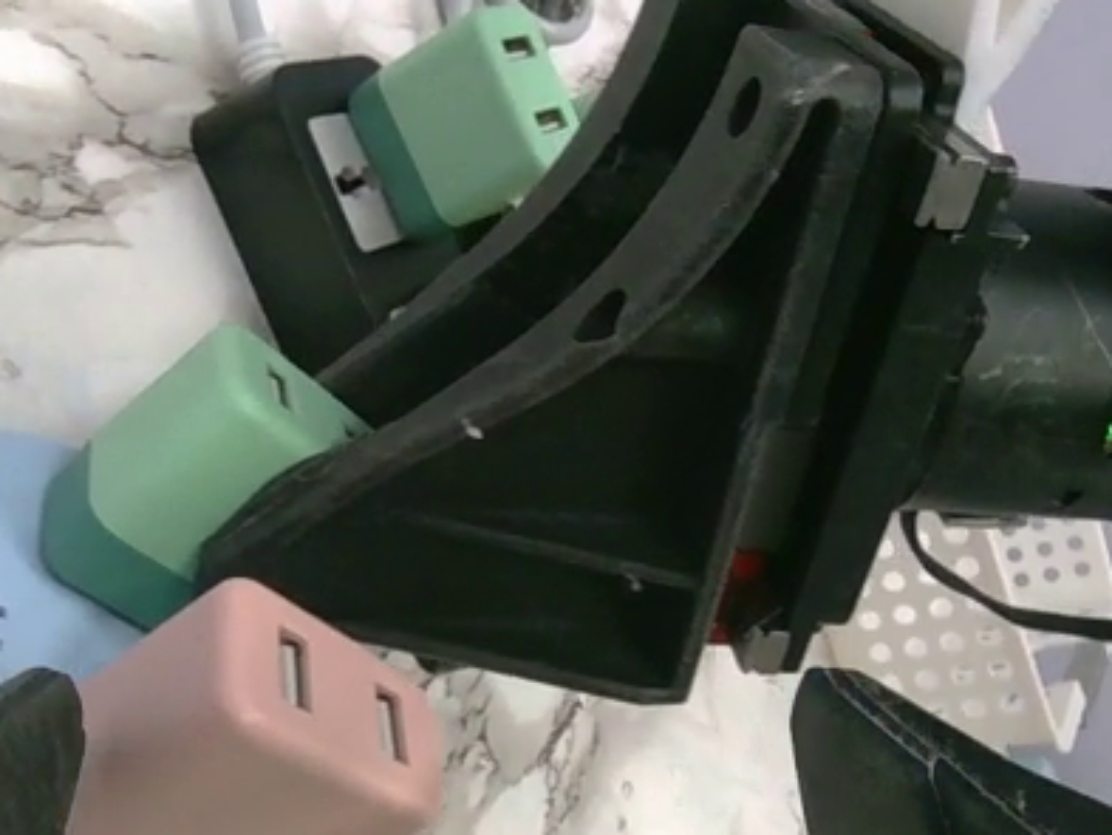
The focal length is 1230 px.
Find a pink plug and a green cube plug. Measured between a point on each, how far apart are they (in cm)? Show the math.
Pink plug: at (261, 771), depth ~ 14.7 cm
Green cube plug: at (236, 417), depth ~ 18.5 cm
Gap across the image ~ 4.8 cm
Depth gap = 18.5 - 14.7 = 3.8 cm
Straight-line distance = sqrt(gap across the image**2 + depth gap**2) = sqrt(4.8**2 + 3.8**2) = 6.1 cm
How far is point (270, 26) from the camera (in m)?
0.333
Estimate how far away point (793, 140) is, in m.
0.151
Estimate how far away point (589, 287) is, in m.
0.174
